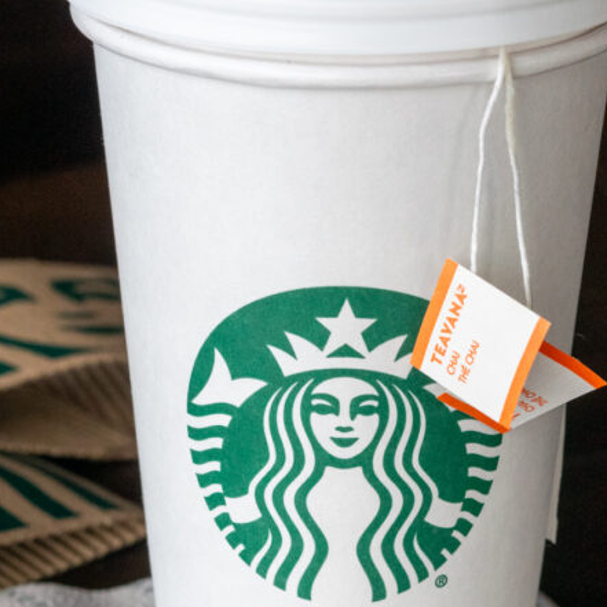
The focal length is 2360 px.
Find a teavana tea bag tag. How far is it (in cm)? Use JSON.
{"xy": [494, 353], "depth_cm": 39.0}
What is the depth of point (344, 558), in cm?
42.2
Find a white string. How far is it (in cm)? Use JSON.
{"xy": [481, 163], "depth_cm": 38.7}
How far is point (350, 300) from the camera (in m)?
0.398
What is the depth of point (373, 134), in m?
0.384
